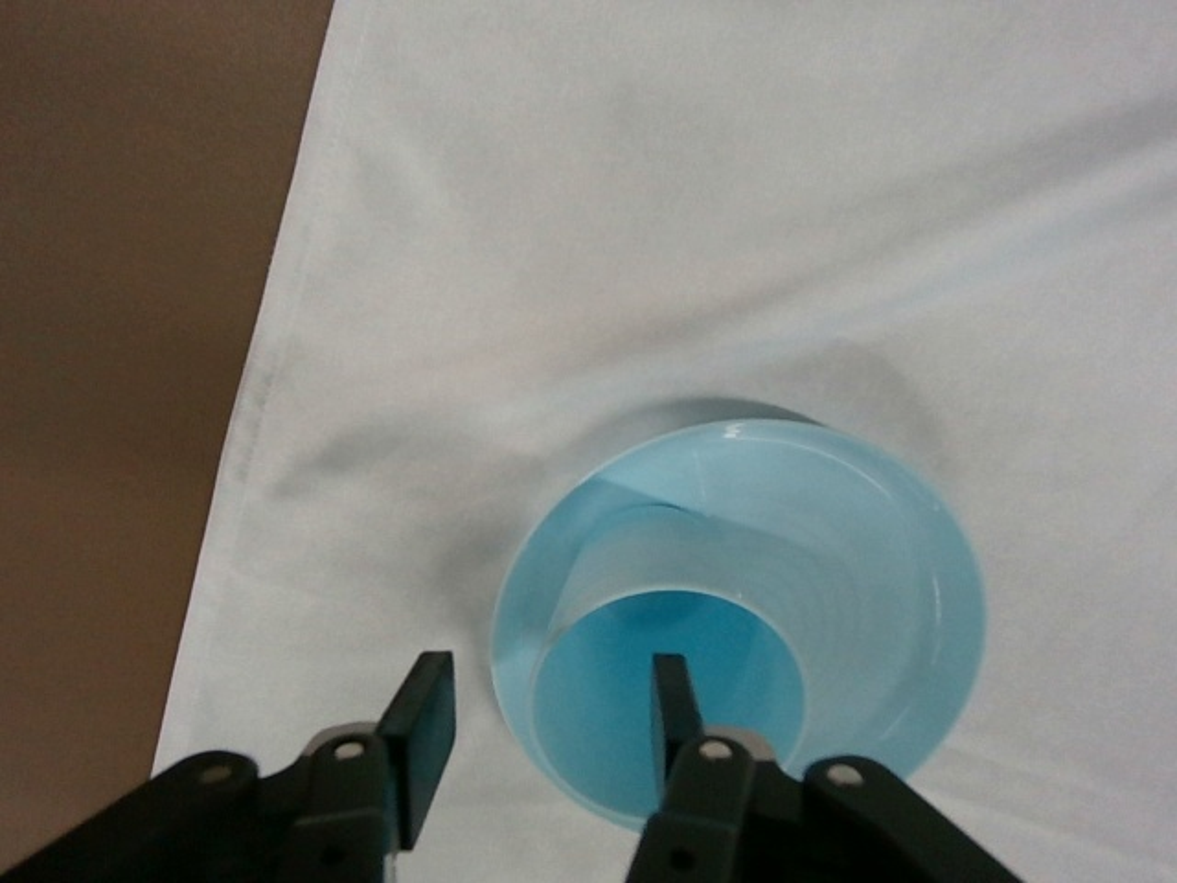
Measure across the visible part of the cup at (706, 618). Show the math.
Physical span: about 19.0 cm
Endpoints: (494, 661), (975, 565)
Span in the image = sqrt((975 - 494)^2 + (661 - 565)^2) = 490 px
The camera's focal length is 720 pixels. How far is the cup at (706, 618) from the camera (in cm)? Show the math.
Distance from the camera = focal length * physical span / span in the image = 720 * 19.0 / 490 = 27.9 cm
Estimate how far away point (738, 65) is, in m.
0.221
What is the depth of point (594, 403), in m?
0.255
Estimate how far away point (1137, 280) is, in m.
0.244
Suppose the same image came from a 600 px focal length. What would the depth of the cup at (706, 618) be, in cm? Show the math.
Distance from the camera = focal length * physical span / span in the image = 600 * 19.0 / 490 = 23.3 cm
